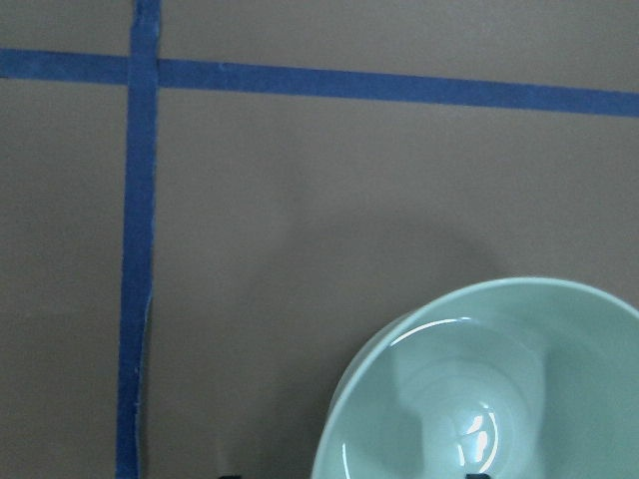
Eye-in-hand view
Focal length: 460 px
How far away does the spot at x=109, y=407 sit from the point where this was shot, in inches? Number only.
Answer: 6
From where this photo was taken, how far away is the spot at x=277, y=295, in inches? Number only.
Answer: 6
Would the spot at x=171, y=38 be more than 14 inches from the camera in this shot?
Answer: no
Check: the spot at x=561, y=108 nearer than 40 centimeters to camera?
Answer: yes
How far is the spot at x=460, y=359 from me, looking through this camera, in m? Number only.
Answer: 0.17
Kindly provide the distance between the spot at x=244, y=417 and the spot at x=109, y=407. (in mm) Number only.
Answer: 44
